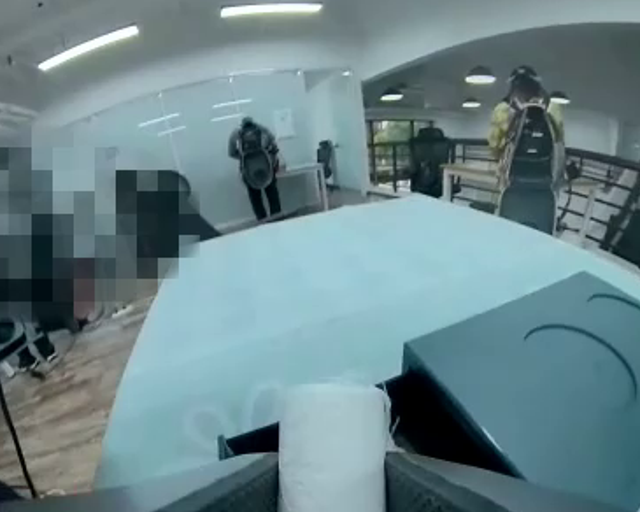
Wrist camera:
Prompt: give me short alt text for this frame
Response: Gripper holding a white roll over a table

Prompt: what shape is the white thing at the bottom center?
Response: roughly cylindrical

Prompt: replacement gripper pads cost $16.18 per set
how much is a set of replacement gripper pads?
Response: A set costs $16.18.

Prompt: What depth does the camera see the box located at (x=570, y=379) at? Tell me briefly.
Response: The camera is 10.9 cm from the box located at (x=570, y=379).

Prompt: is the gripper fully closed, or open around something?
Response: It's partly open, with the white cylindrical item between its jaws.

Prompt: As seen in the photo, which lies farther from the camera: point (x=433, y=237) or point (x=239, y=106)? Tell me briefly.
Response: Point (x=239, y=106) is the more distant one.

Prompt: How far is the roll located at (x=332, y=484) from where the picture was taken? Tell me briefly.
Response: 6.1 cm, roughly.

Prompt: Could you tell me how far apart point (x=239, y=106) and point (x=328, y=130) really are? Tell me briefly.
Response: ~189.5 cm

